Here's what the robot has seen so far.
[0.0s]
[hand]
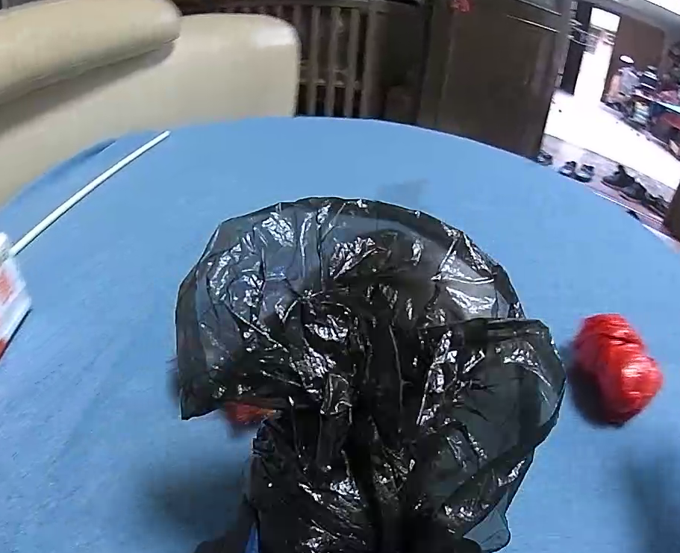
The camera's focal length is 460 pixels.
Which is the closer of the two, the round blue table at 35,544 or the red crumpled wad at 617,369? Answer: the round blue table
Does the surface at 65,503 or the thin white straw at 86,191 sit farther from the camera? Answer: the thin white straw at 86,191
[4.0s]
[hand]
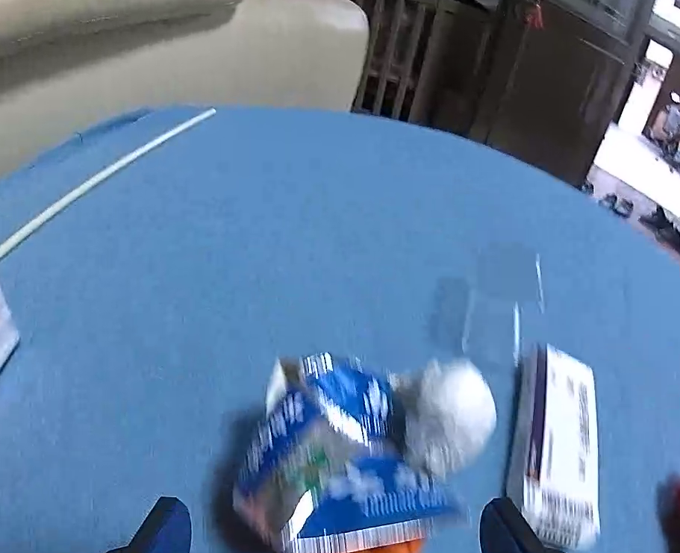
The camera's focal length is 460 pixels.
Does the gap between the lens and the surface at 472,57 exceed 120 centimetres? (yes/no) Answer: yes
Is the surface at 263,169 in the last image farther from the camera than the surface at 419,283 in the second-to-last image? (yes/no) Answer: yes
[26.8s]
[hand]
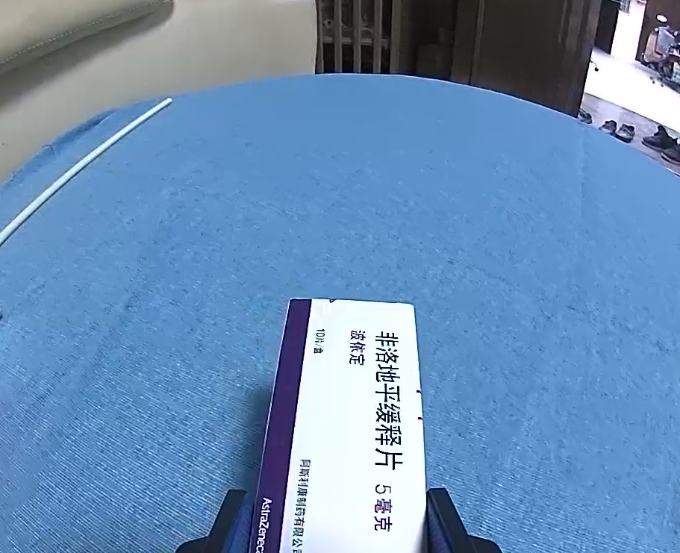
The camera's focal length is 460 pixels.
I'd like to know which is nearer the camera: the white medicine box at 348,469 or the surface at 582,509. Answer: the white medicine box at 348,469
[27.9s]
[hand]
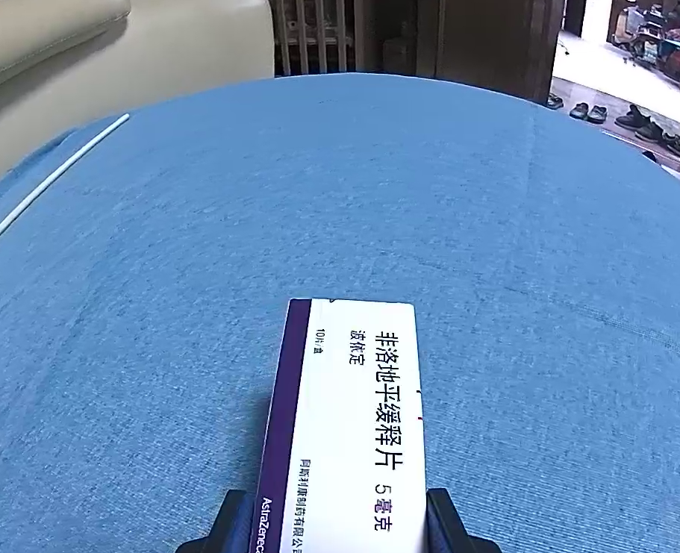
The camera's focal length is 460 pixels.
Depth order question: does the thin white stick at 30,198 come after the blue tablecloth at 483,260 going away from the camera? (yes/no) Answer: yes
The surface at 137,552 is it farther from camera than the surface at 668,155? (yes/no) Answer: no
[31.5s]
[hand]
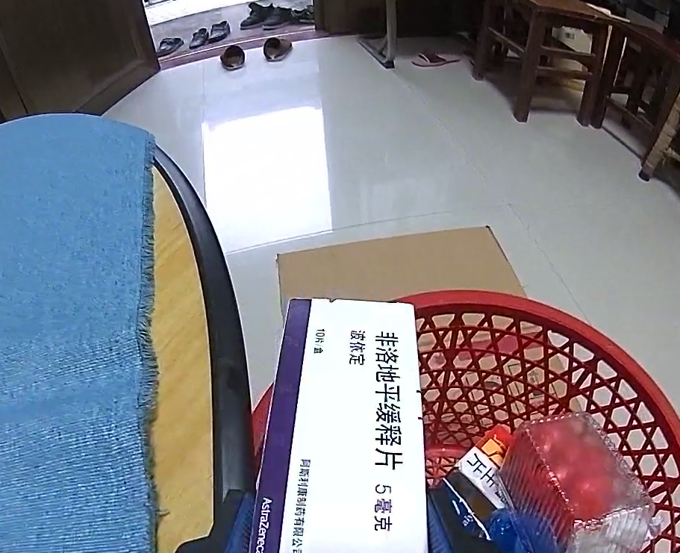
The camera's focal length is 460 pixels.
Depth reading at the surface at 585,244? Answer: approx. 112.0 centimetres
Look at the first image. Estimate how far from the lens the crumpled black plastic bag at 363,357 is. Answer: approx. 9.8 centimetres
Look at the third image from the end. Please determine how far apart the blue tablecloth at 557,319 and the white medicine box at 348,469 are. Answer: approx. 18.6 centimetres
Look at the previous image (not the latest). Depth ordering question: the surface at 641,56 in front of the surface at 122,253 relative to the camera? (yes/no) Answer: no
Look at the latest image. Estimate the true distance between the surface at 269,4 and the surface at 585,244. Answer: approx. 252.0 centimetres
